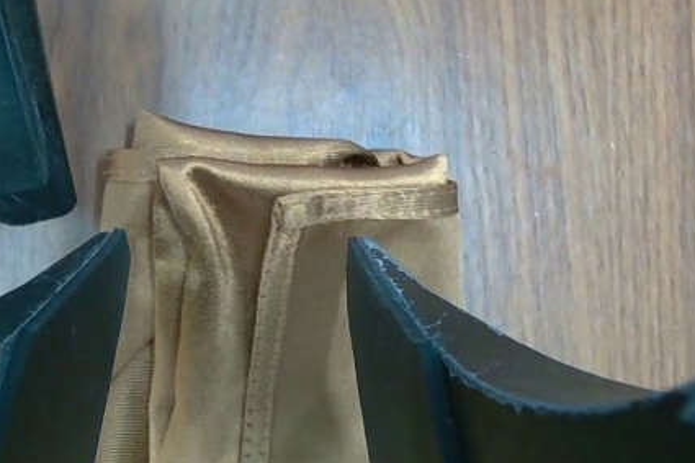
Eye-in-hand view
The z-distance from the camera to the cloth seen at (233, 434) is 153 mm.
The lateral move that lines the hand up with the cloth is 1 mm to the left.
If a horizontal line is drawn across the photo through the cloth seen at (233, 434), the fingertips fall above it.
